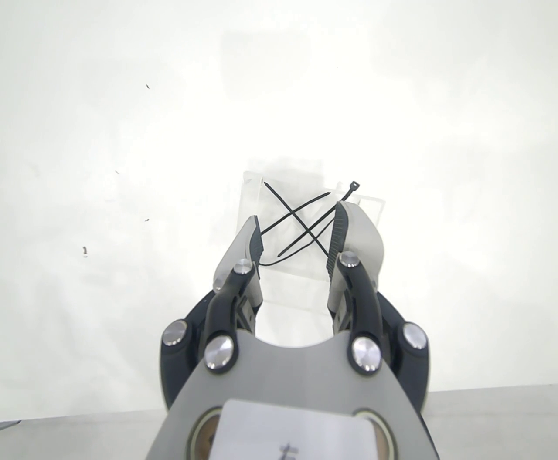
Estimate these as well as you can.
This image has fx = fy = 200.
**Question:** distance camera the surface at (495, 69)
Use m.
**Answer:** 0.140 m

**Question:** What is the distance between the surface at (100, 55) and the surface at (206, 14), measured point to point, in m?
**Answer:** 0.092 m

**Question:** What's the range from the camera to the surface at (321, 272), in m?
**Answer:** 0.189 m

**Question:** Give me the depth of the surface at (186, 282). Use m.
**Answer:** 0.201 m

**Question:** In this picture, how far from the camera is the surface at (417, 355), in m?
**Answer:** 0.063 m

**Question:** Estimate depth: the surface at (206, 14). Use m.
**Answer:** 0.142 m

**Question:** Depth estimate for the surface at (176, 106), please. Use m.
**Answer:** 0.159 m

**Question:** Has the surface at (100, 55) got more than 0.4 m of space between it and the camera? Yes or no?
**Answer:** No

